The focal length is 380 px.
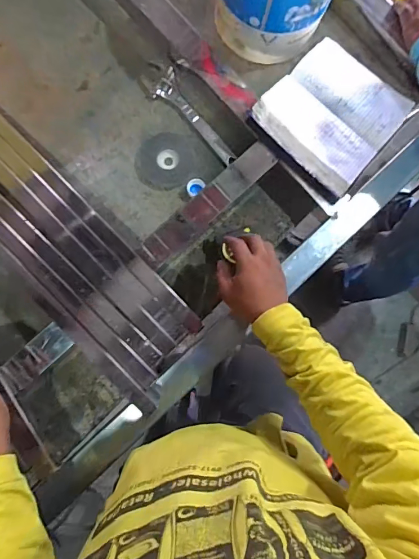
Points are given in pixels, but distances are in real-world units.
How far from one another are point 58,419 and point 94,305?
0.729ft

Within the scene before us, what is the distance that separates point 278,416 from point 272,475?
0.623 ft

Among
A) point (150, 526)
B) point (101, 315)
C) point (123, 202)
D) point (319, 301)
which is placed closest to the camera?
point (150, 526)

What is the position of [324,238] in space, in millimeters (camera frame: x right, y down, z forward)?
(196, -71, 654)

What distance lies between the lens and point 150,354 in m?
0.57

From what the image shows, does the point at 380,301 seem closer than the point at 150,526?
No

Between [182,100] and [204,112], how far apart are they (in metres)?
0.05

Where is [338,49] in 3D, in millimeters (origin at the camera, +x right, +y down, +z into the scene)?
(242, -430, 718)

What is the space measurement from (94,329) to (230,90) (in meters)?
0.48

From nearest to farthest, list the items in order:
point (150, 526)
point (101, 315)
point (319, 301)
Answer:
point (150, 526) → point (101, 315) → point (319, 301)

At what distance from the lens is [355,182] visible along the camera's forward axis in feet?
2.15

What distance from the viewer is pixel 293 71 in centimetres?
69.4

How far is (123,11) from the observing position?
709 mm

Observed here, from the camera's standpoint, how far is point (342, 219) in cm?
65.7

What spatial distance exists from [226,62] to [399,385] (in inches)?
52.53

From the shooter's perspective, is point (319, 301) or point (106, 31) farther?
point (319, 301)

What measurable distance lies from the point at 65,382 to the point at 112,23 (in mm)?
663

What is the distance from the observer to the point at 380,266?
1.05 meters

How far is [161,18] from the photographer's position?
2.259ft

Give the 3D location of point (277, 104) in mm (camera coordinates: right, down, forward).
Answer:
(116, -296, 649)

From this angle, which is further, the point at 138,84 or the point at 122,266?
the point at 138,84

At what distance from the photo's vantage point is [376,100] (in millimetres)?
700

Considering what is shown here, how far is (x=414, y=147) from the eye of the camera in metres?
0.67
